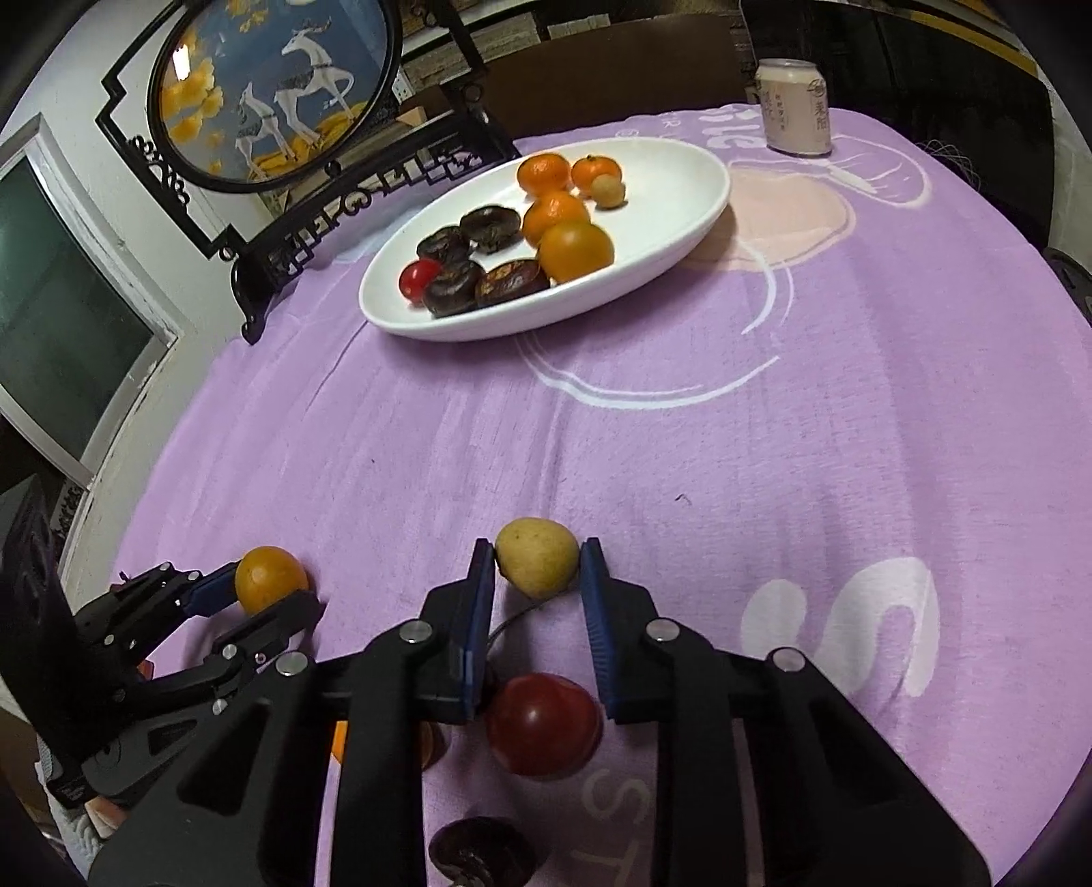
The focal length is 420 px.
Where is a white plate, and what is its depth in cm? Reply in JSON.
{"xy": [676, 186], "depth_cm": 23.8}
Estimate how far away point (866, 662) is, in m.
0.082
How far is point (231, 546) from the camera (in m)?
0.211
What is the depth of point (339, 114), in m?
0.307
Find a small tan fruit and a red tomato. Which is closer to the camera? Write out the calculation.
Small tan fruit: at (536, 549), depth ≈ 11.8 cm
Red tomato: at (418, 272), depth ≈ 24.2 cm
Compare the depths: 11.8 < 24.2
Closer to the camera: small tan fruit
